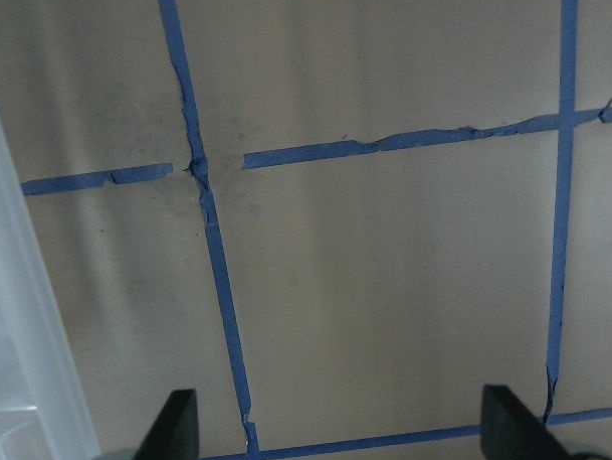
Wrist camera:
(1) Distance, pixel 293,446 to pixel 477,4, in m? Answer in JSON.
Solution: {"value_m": 0.344}
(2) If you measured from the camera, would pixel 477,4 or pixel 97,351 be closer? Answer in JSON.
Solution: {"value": "pixel 477,4"}
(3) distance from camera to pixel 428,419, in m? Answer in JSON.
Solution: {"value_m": 0.373}
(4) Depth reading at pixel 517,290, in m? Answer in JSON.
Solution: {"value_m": 0.338}
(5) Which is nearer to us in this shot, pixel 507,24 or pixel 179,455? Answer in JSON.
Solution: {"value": "pixel 179,455"}
